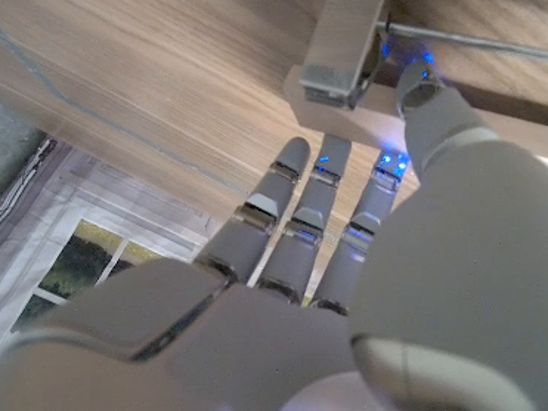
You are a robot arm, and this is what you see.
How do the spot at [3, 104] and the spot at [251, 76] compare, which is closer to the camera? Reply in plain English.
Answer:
Going with the spot at [251, 76].
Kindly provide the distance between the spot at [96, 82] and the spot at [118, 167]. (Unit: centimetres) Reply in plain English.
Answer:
Around 37.6cm, point to point.
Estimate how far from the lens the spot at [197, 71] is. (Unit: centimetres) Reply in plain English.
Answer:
The camera is 20.5cm from the spot at [197, 71].
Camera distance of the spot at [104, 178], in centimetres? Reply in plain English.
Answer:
Maybe 69.4cm.
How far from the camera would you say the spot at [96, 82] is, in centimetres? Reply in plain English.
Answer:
31.2cm from the camera.
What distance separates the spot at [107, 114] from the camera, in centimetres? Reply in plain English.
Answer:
That's 38.8cm.
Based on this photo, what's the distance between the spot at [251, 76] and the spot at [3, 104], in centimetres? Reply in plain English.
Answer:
Somewhere around 63.1cm.
